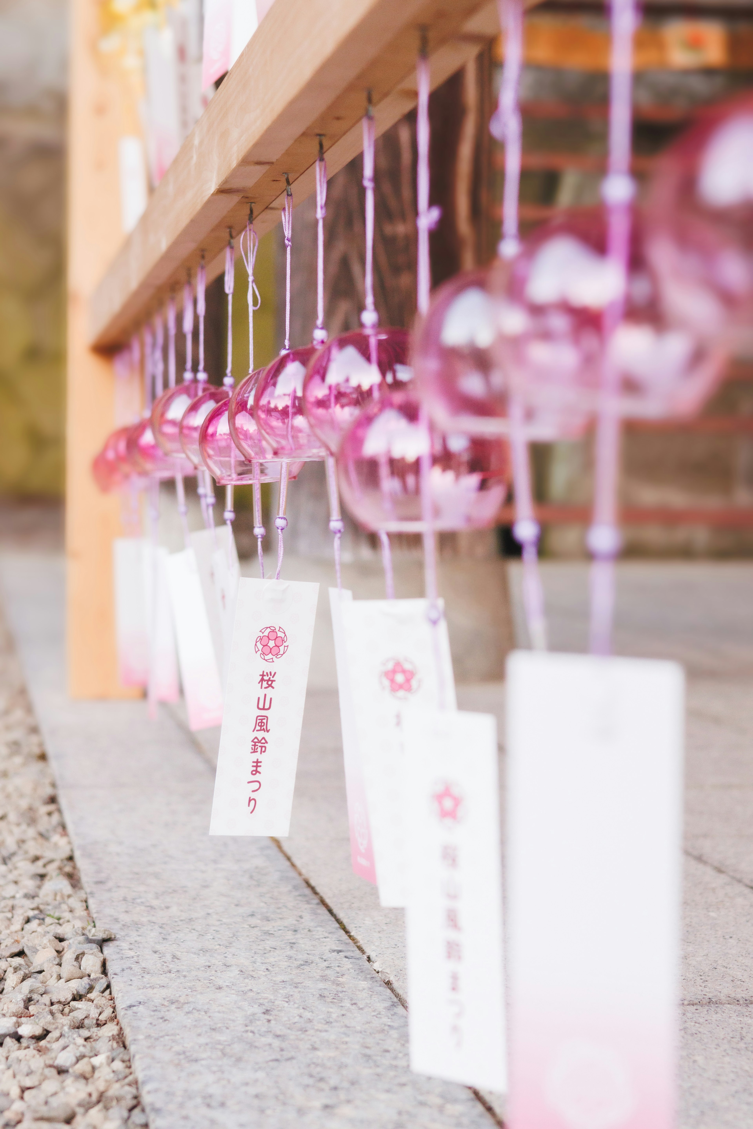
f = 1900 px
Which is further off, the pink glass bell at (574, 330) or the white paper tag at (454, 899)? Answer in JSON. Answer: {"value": "white paper tag"}
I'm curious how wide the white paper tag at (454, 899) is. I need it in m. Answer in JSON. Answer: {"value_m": 0.034}
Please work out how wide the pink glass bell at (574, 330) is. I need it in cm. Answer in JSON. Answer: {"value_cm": 7.4}
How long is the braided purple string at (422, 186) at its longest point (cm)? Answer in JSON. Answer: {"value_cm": 10.9}
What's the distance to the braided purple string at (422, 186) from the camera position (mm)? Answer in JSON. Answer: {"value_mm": 790}
